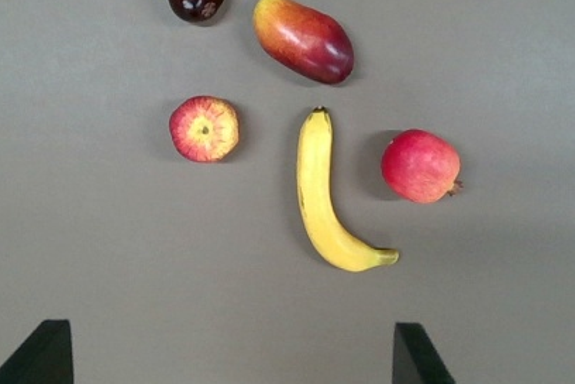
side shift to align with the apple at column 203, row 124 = 5.5 centimetres to the left.
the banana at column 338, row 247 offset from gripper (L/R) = 8.7 centimetres to the right.
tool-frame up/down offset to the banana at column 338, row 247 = 8.6 centimetres down.
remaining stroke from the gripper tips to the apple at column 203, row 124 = 39.9 centimetres.
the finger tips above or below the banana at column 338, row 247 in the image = Below.
